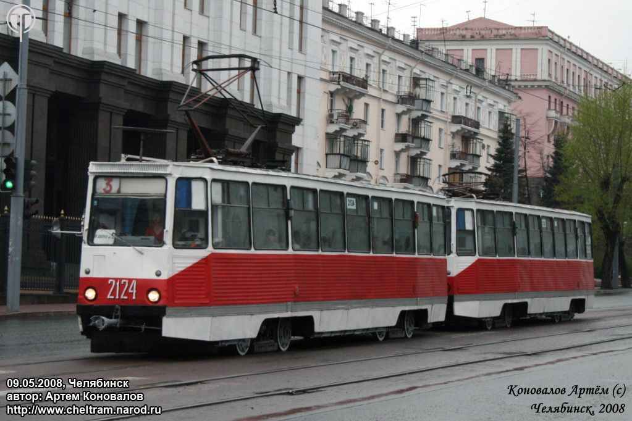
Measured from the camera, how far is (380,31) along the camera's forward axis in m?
62.6

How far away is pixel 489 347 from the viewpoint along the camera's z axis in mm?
19438

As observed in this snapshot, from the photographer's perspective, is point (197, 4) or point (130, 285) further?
point (197, 4)

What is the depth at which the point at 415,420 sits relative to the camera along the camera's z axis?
10508 millimetres

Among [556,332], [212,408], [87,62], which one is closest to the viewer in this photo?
[212,408]

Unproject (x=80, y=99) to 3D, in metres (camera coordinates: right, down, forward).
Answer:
(-7.81, -3.68, 35.81)

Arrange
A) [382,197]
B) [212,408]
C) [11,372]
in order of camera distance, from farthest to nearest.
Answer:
[382,197]
[11,372]
[212,408]

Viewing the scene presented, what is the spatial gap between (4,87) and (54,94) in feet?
30.0

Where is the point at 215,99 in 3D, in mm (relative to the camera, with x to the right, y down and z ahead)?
(-3973, -4427, 42875)

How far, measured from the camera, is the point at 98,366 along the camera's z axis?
14227mm

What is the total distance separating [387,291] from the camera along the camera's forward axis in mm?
20266

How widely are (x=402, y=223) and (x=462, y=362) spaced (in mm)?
5085

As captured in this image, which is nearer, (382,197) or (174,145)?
(382,197)

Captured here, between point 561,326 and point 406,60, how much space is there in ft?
136

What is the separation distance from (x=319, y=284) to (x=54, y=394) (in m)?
7.37

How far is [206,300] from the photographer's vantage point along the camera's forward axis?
15.3 metres

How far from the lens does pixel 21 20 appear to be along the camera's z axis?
25.2m

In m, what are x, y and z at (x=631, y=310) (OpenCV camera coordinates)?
(10.68, 3.38, 36.59)

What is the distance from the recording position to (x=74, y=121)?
3609 cm

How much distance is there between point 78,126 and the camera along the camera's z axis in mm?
36000

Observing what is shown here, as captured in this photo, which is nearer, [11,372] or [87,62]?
[11,372]

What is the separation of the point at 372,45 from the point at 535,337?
4155 cm

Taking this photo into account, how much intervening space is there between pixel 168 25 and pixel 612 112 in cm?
2980
